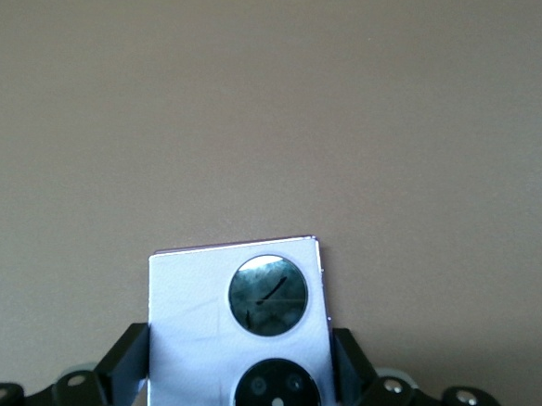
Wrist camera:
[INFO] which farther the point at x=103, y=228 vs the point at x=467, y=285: The point at x=103, y=228
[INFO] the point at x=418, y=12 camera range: 0.203 metres
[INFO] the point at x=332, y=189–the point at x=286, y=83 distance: 0.067 metres
